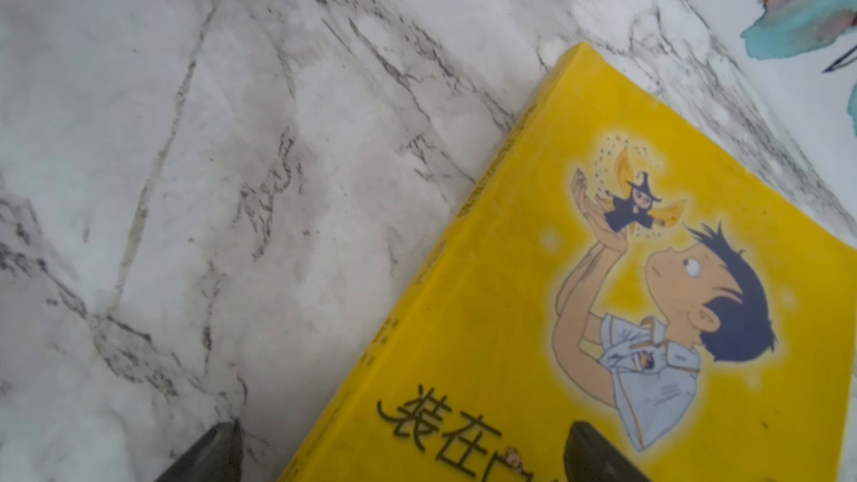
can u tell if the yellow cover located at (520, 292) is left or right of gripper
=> right
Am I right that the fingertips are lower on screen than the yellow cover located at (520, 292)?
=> yes
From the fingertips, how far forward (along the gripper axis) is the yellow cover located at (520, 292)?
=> 3.1 cm
